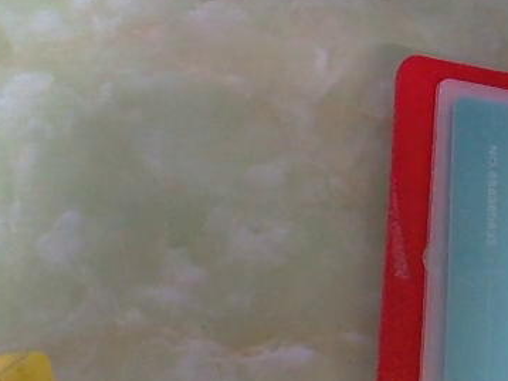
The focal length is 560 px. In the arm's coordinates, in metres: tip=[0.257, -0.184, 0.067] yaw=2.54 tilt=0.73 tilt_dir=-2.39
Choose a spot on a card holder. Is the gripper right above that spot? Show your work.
Card holder: pixel (399, 259)
Spot straight below the gripper: (291, 326)
Error right in the picture ≈ 0.028 m
Error up in the picture ≈ 0.018 m
Picture right, in the arm's axes = (cos(yaw), sin(yaw)) = (cos(2.54), sin(2.54)) = (-0.824, 0.566)
Picture up, in the arm's axes = (-sin(yaw), cos(yaw)) = (-0.566, -0.824)
Move = error right * picture right + error up * picture up = 0.028 * (-0.824, 0.566) + 0.018 * (-0.566, -0.824) = (-0.033, 0.001) m
Target = tip + move = (0.257, -0.184) + (-0.033, 0.001) = (0.224, -0.183) m
Distance to move = sqrt((-0.033)^2 + 0.001^2) = 0.033 m
Lined up (within 0.02 m)? 0.033 >= 0.02, so no
